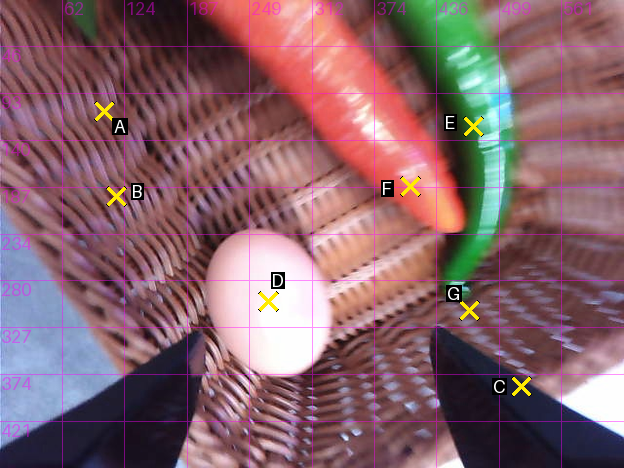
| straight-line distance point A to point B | 35 millimetres |
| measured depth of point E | 172 millimetres |
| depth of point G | 197 millimetres |
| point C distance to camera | 91 millimetres |
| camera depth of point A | 169 millimetres |
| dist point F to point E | 33 millimetres |
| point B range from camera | 160 millimetres |
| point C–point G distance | 109 millimetres |
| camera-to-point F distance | 177 millimetres |
